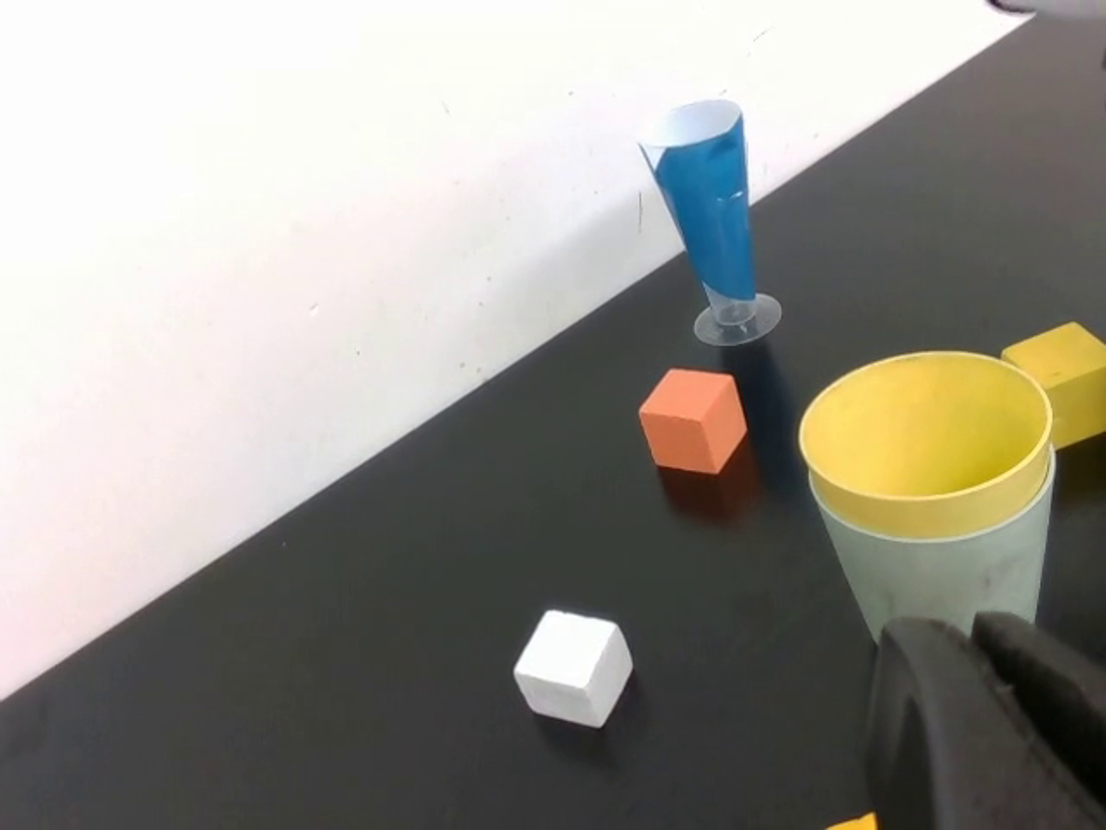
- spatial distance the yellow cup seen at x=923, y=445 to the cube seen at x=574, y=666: 0.154 m
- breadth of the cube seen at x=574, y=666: 0.042 m
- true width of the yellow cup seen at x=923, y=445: 0.076 m
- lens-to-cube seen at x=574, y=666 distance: 0.408 m
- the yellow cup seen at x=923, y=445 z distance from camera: 0.377 m
